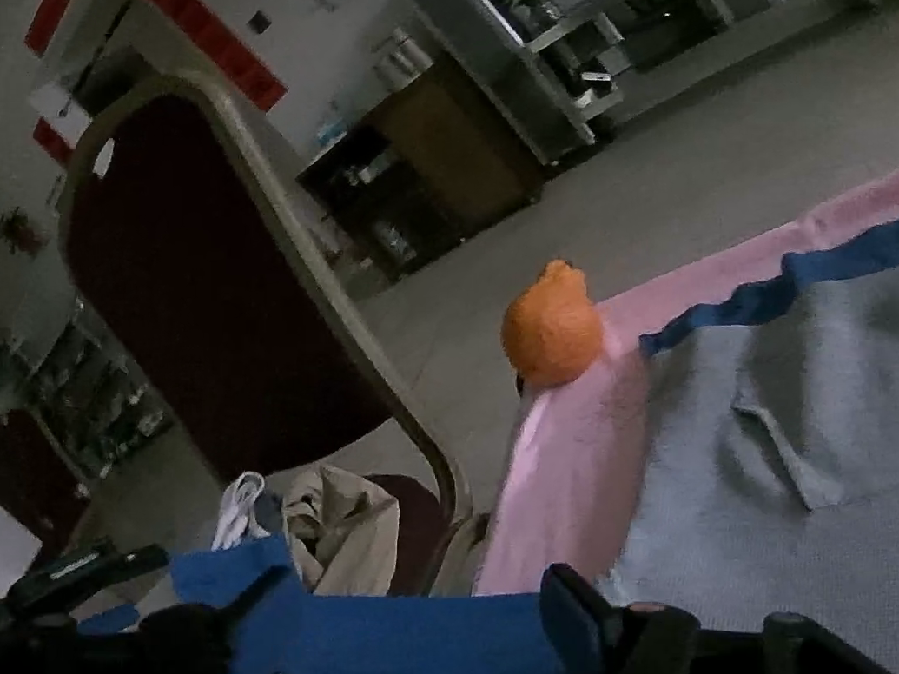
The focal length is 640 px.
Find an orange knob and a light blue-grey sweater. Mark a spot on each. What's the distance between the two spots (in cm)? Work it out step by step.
Orange knob: pixel (550, 334), depth ≈ 55.9 cm
Light blue-grey sweater: pixel (889, 452), depth ≈ 30.3 cm
Gap in the image plane ≈ 18.6 cm
Depth gap = 55.9 - 30.3 = 25.6 cm
Distance = sqrt(gap in the image plane^2 + depth gap^2) = sqrt(18.6^2 + 25.6^2) = 31.6 cm
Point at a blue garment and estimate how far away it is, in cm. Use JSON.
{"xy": [402, 673], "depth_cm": 41.6}
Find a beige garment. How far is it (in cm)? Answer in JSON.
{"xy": [343, 520], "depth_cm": 55.8}
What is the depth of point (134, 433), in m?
4.172
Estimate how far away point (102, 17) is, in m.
2.511
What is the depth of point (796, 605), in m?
0.292
